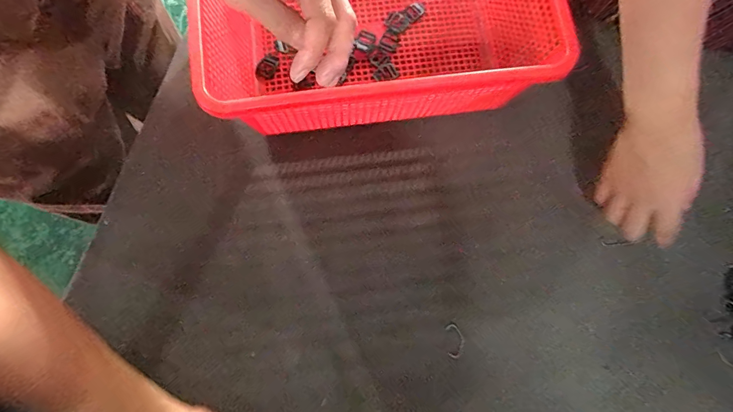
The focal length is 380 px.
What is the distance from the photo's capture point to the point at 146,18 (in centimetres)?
46.7

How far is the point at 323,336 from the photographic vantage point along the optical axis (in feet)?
1.340

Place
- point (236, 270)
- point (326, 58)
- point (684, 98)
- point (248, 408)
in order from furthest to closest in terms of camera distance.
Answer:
point (236, 270), point (248, 408), point (684, 98), point (326, 58)

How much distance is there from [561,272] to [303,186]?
30.0cm

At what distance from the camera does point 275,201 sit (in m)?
0.430

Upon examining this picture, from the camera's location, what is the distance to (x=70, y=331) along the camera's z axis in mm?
289

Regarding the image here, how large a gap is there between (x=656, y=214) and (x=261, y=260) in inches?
15.68

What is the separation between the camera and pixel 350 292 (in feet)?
1.376

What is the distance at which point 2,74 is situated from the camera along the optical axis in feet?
1.267

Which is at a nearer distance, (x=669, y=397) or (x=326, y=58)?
(x=326, y=58)

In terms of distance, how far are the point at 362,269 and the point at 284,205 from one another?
0.369 ft

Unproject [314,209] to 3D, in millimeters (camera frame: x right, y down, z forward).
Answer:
(-58, 4, 433)

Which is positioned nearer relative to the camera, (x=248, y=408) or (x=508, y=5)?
(x=248, y=408)

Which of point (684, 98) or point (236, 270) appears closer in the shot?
point (684, 98)

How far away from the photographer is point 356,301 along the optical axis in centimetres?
41.7

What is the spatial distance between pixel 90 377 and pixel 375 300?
0.255m

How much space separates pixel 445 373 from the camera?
0.396 m

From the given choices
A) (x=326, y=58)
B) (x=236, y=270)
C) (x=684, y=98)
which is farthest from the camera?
(x=236, y=270)

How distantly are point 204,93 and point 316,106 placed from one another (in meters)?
0.097

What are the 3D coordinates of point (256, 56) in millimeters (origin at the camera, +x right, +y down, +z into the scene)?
(-132, -179, 458)

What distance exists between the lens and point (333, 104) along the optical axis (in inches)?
14.06

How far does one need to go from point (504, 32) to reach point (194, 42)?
0.333 m

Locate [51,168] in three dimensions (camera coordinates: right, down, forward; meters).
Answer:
(-0.365, -0.043, 0.444)
